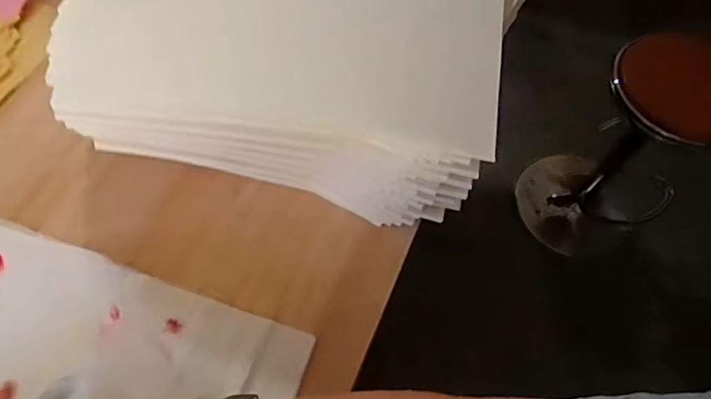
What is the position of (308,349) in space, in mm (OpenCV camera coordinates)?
(-58, 183, 634)

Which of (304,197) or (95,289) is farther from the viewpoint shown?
(304,197)

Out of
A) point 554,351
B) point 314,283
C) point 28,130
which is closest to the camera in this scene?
point 314,283

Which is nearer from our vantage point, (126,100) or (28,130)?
(126,100)

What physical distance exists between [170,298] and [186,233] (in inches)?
4.26

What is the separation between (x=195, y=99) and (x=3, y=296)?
0.348 metres

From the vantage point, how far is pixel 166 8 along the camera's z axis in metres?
0.640

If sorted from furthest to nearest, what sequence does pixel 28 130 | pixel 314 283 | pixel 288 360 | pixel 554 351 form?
pixel 554 351
pixel 28 130
pixel 314 283
pixel 288 360

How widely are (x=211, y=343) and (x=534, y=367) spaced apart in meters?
1.073

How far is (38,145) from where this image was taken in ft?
2.496

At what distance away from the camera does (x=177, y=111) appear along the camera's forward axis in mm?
662

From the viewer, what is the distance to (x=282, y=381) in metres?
0.621

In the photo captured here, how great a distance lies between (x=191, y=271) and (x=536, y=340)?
105.9 centimetres

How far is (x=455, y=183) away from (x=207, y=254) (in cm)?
35.4

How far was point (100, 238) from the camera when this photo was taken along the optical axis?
709 mm

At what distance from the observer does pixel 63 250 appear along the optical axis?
677 millimetres

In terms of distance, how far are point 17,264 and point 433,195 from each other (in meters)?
0.542

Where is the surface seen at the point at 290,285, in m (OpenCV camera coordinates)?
(-0.087, 0.116, 0.697)

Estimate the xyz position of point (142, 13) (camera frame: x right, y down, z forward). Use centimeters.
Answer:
(-25.9, -22.6, 64.0)

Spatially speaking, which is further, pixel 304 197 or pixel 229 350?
pixel 304 197

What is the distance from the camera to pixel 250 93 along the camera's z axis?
25.32 inches

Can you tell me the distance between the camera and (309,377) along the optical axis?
2.053ft

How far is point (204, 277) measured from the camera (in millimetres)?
712
